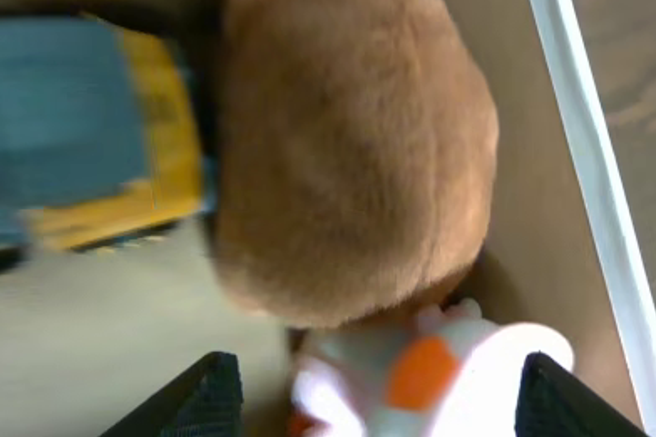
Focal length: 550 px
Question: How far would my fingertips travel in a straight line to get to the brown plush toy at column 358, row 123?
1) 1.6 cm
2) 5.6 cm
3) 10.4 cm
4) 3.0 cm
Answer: 2

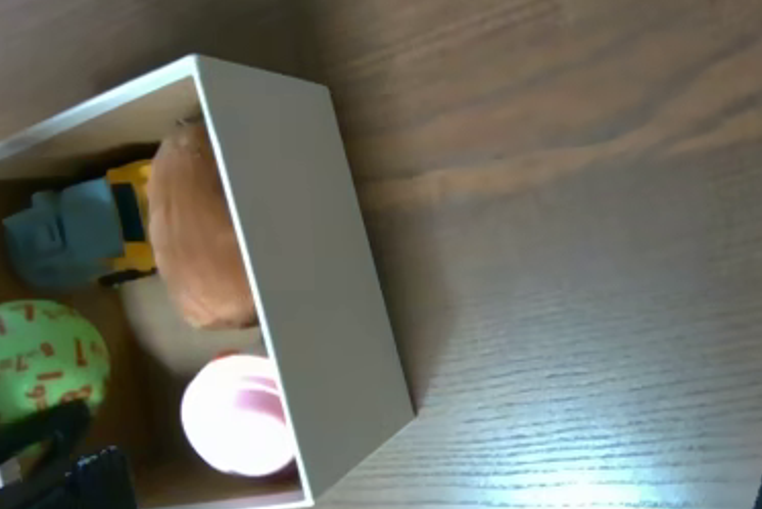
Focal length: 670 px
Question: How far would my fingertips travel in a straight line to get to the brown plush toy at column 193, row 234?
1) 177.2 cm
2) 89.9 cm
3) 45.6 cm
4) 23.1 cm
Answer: 4

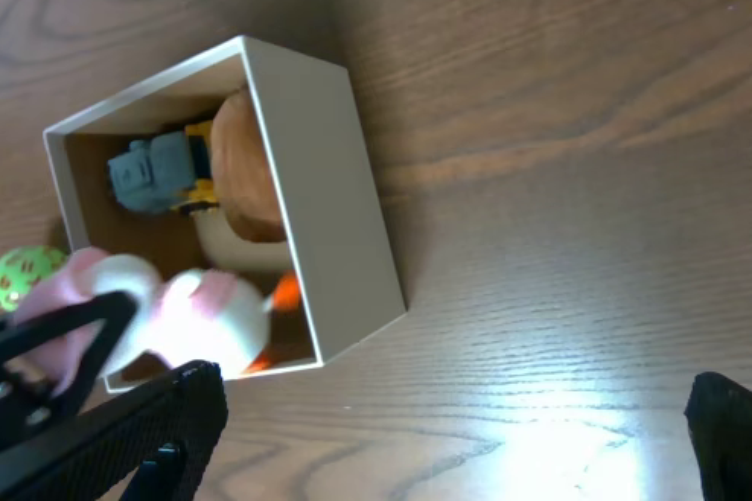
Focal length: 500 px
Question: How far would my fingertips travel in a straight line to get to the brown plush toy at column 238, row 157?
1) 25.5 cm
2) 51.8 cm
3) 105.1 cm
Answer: 1

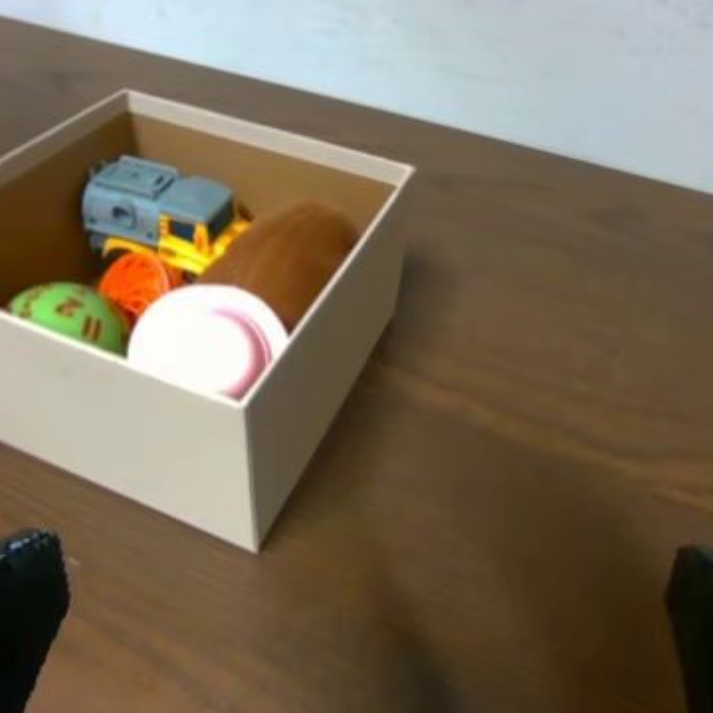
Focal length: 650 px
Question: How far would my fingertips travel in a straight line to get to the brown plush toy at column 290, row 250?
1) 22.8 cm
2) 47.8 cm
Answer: 1

